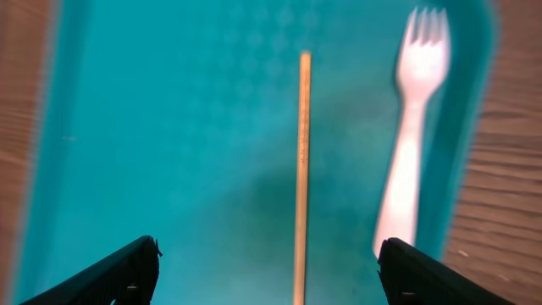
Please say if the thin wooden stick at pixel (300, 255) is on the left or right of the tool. right
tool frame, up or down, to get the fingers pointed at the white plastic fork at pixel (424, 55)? up
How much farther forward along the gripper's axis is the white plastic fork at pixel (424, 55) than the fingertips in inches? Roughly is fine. 4
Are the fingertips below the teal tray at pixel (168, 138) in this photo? Yes
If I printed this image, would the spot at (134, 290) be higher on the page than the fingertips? No
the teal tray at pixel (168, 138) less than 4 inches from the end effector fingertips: No
